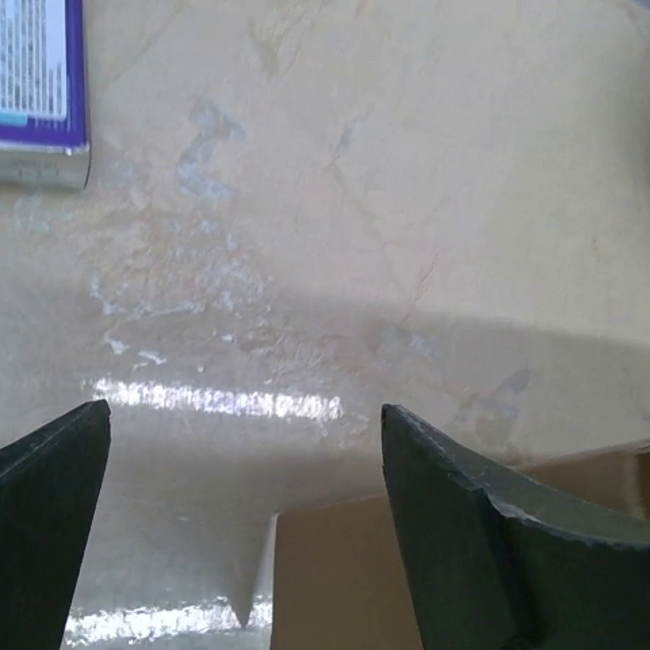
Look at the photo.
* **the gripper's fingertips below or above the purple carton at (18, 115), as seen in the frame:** below
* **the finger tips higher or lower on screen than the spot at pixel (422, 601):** higher
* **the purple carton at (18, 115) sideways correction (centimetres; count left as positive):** +9.1
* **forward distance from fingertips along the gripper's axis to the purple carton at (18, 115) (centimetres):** 11.9
